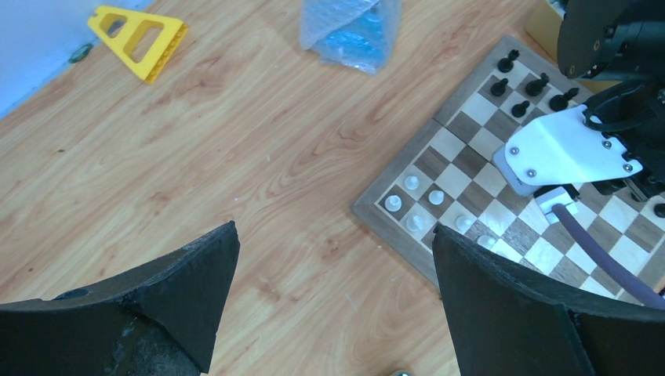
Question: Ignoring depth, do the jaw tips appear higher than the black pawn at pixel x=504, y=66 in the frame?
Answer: No

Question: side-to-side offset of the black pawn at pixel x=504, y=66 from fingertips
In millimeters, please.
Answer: Right: 193 millimetres

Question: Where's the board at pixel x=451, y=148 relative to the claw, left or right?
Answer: Right

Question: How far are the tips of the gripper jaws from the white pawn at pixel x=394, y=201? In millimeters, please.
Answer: 234 millimetres

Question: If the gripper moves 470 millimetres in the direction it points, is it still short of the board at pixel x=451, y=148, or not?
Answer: No

